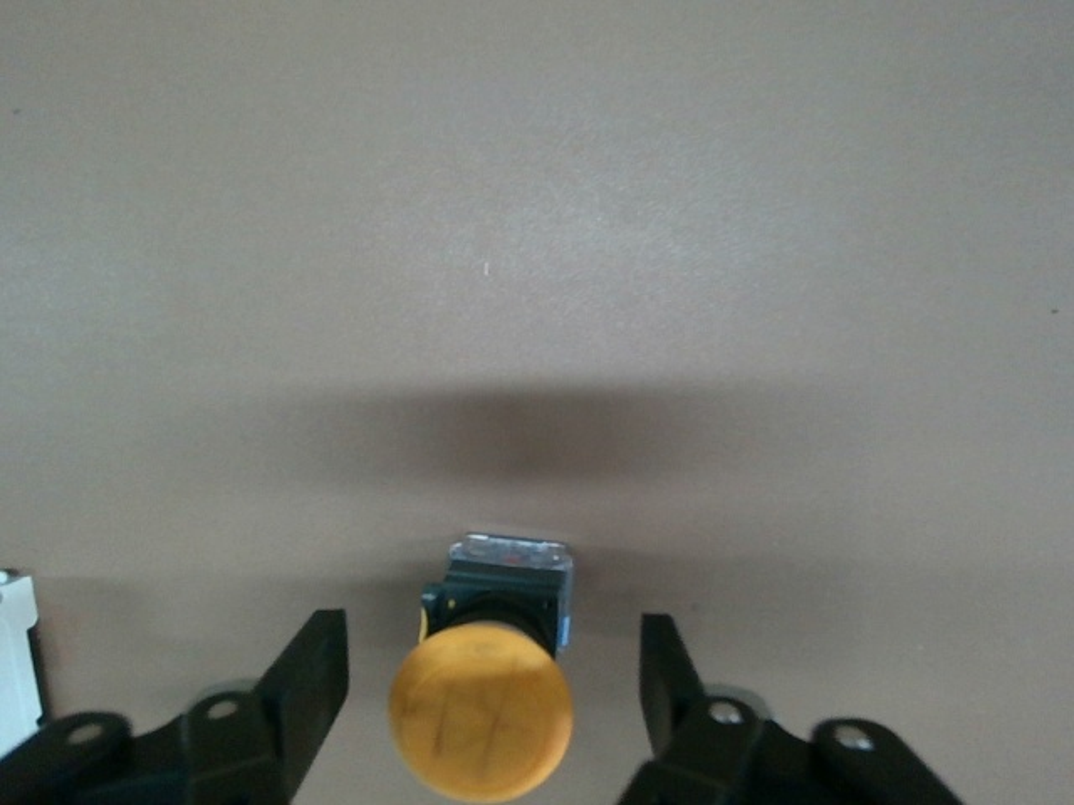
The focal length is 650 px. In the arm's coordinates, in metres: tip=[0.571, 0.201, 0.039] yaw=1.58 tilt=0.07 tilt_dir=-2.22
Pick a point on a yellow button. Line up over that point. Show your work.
Yellow button: pixel (480, 708)
Where the gripper would land: (498, 641)
Error right in the image ≈ -0.001 m
Error up in the image ≈ -0.001 m
Image right, in the arm's axes = (cos(yaw), sin(yaw)) = (cos(1.58), sin(1.58)) = (-0.009, 1.000)
Image up, in the arm's axes = (-sin(yaw), cos(yaw)) = (-1.000, -0.009)
Move = error right * image right + error up * image up = -0.001 * (-0.009, 1.000) + (-0.001) * (-1.000, -0.009) = (0.001, -0.001) m
New position = tip + move = (0.571, 0.201) + (0.001, -0.001) = (0.572, 0.200) m
Length of the move = sqrt(0.001^2 + (-0.001)^2) = 0.001 m
Lined up already (within 0.02 m)? 0.001 < 0.02, so yes
